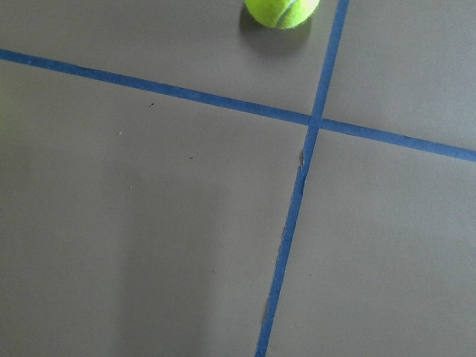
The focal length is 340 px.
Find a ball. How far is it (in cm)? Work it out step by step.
Pixel: (277, 14)
Edges: (251, 14), (312, 14)
Size in pixels = 312 - 251 = 61 px
Actual size ≈ 5.2 cm
Distance = focal length · actual size / size in pixels = 340 · 5.2 / 61 = 29.0 cm
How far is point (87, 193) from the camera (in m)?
0.344
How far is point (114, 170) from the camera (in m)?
0.342
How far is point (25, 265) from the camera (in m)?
0.350
